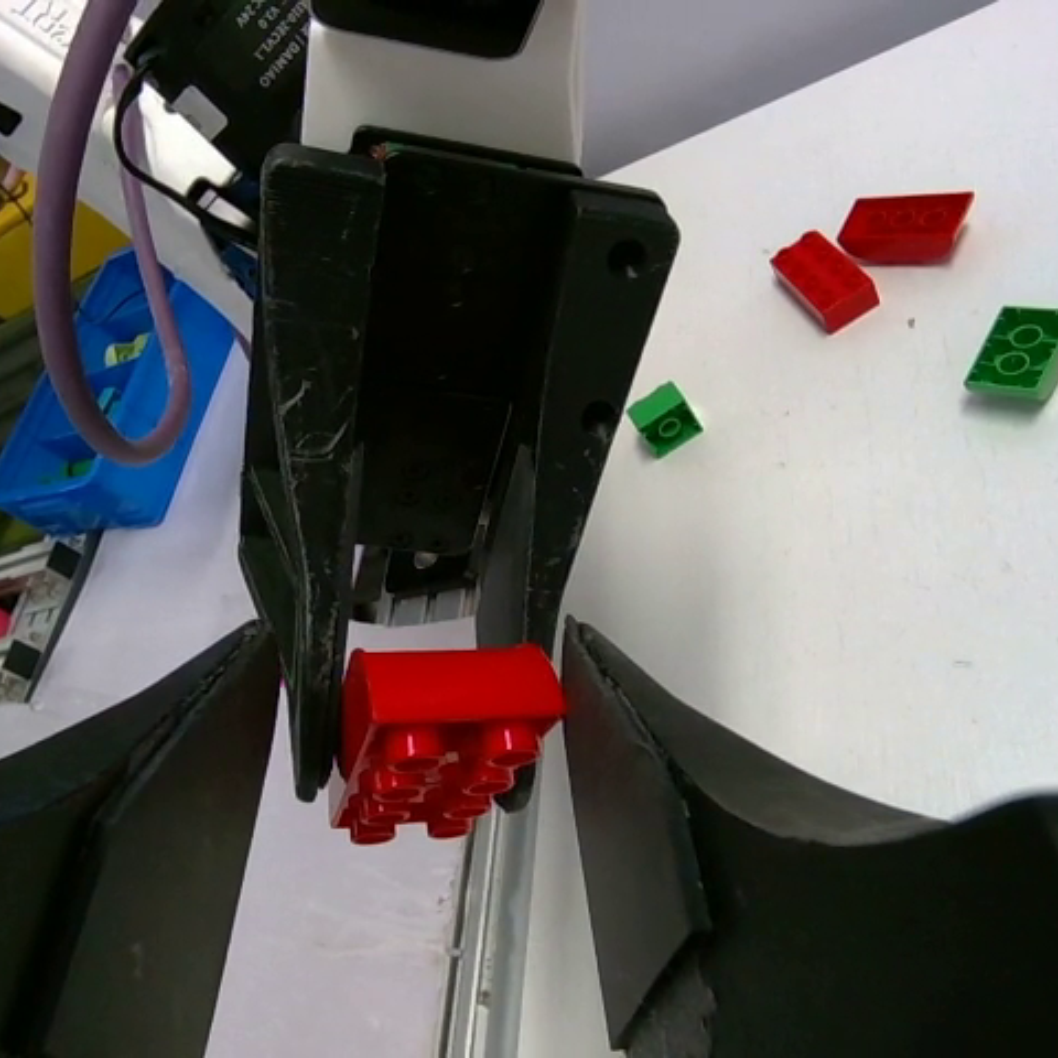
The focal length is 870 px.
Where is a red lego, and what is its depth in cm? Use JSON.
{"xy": [816, 270], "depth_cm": 49.9}
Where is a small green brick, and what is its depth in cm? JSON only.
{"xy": [664, 417], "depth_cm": 50.4}
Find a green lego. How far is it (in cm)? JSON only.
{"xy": [1026, 351], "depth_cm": 40.1}
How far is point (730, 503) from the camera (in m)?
0.475
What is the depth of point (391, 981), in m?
0.442
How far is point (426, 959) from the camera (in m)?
0.437
